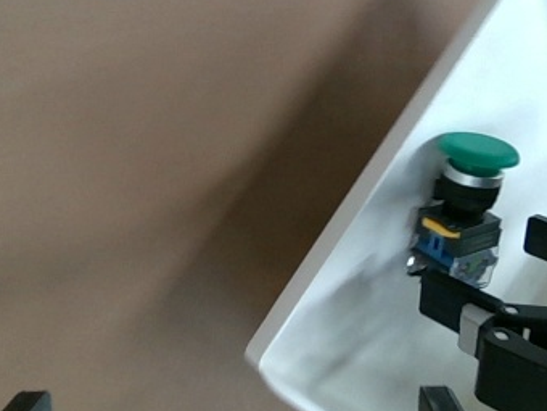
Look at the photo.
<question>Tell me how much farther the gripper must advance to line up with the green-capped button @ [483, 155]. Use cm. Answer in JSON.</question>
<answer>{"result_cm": 12.6}</answer>
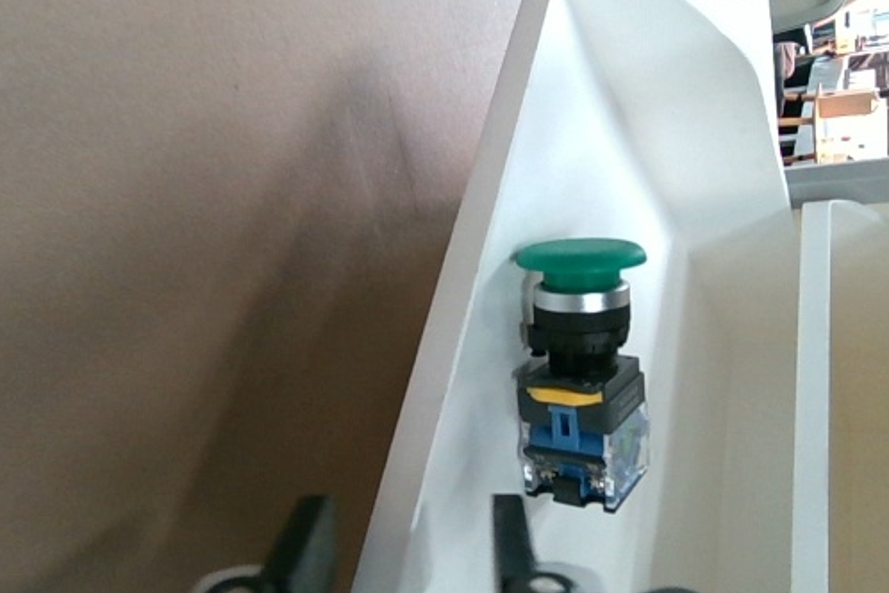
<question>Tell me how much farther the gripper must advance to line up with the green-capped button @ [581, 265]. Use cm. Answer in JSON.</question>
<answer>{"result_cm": 3.4}</answer>
